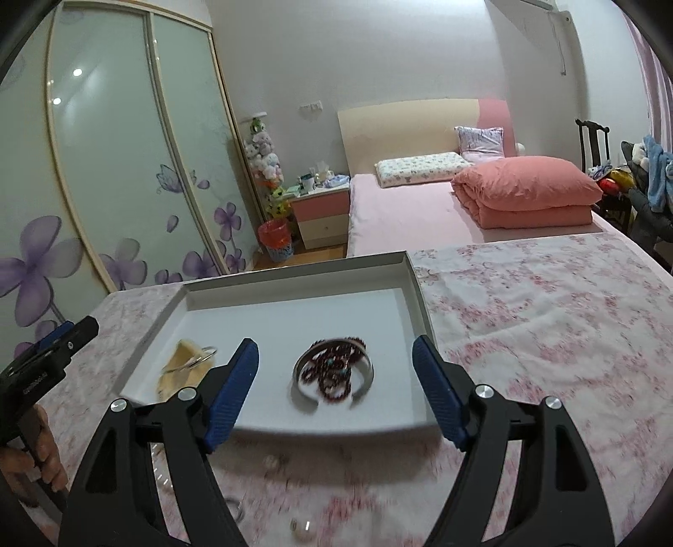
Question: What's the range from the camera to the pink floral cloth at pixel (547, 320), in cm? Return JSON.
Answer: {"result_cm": 19.2}

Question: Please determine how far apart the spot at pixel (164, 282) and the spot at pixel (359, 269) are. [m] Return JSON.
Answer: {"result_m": 1.237}

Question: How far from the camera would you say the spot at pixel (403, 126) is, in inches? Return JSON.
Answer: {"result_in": 68.4}

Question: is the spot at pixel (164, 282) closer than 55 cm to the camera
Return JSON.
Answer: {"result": false}

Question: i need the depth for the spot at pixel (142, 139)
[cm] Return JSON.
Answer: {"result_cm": 95.3}

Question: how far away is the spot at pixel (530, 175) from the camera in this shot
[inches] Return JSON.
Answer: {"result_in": 31.9}

